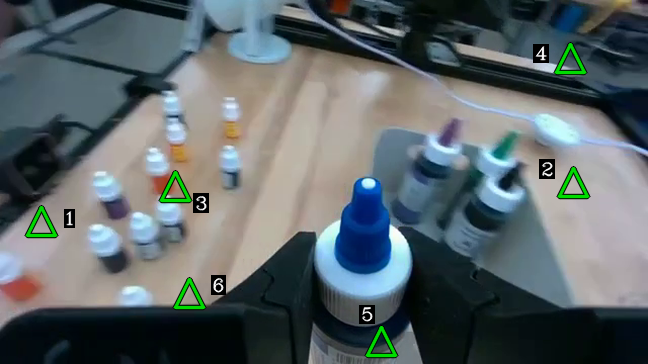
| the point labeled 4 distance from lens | 2805 millimeters |
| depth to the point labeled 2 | 433 millimeters |
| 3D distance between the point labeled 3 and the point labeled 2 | 490 millimeters |
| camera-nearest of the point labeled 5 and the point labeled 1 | the point labeled 5 |
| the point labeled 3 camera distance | 327 millimeters |
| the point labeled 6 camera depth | 256 millimeters |
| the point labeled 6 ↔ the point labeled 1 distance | 147 millimeters |
